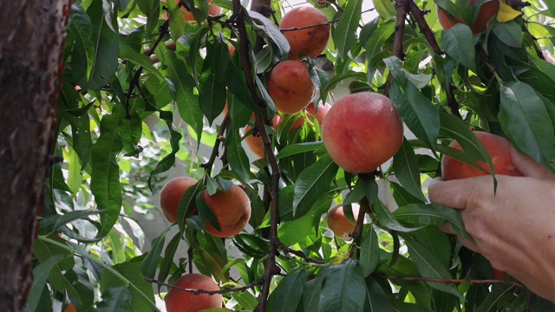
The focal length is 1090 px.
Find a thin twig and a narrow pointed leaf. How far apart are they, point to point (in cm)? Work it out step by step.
Thin twig: pixel (449, 281), depth: about 102.8 cm
Narrow pointed leaf: pixel (313, 184), depth: about 109.4 cm
Difference in the image plane: about 15.5 cm
Depth difference = 109.4 - 102.8 = 6.6 cm
Total distance = sqrt(difference in the image plane^2 + depth difference^2) = sqrt(15.5^2 + 6.6^2) = 16.8 cm
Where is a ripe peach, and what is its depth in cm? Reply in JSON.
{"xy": [362, 132], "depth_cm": 102.4}
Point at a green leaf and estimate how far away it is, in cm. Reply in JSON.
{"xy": [107, 171], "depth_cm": 122.2}
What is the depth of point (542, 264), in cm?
103.8
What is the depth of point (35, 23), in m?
0.69
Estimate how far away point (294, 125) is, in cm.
139.9
